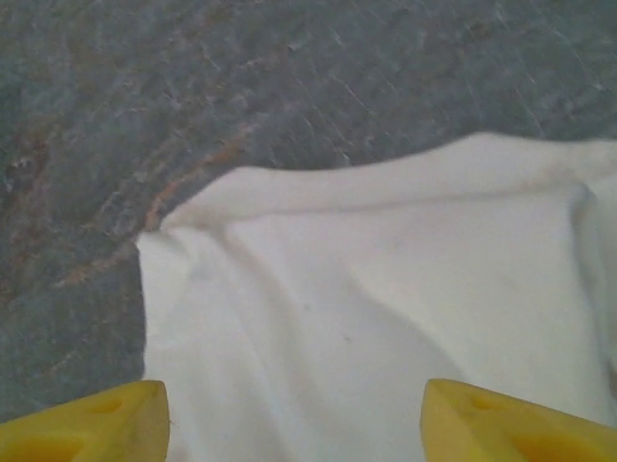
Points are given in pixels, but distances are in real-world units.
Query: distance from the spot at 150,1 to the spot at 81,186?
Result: 13.2 centimetres
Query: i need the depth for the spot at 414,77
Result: 20.9 centimetres
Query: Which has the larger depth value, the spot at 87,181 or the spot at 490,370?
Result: the spot at 87,181
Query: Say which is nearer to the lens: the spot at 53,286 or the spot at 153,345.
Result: the spot at 153,345
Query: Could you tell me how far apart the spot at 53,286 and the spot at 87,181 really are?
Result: 7.5 centimetres
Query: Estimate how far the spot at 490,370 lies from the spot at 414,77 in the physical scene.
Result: 12.3 centimetres
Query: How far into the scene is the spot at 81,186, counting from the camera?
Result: 32.6 centimetres
